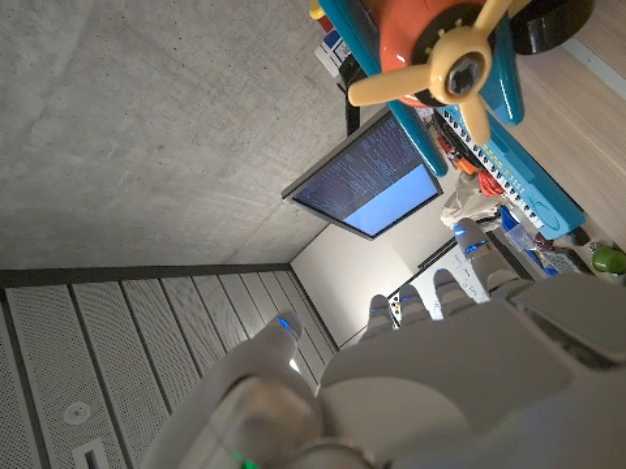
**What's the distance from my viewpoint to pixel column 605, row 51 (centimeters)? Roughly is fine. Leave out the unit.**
21

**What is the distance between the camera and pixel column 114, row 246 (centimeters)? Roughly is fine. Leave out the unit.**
152

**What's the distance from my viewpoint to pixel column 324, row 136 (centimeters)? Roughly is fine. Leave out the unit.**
170

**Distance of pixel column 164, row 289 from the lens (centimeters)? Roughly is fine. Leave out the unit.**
173

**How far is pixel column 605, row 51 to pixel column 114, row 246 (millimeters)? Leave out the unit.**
1765

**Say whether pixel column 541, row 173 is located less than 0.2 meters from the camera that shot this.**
no

